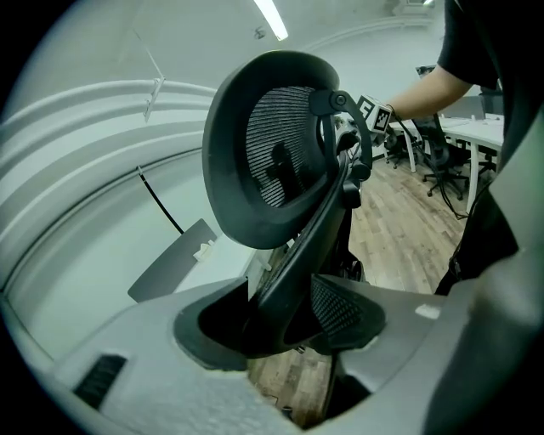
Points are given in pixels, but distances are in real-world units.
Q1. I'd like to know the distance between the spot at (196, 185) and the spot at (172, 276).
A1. 103 cm

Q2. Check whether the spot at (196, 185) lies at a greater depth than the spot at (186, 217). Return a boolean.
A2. true

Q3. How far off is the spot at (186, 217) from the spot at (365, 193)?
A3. 252 cm

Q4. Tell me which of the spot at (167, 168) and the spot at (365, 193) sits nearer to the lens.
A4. the spot at (167, 168)

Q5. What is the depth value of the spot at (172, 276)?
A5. 77 cm

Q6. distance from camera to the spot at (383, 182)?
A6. 178 cm

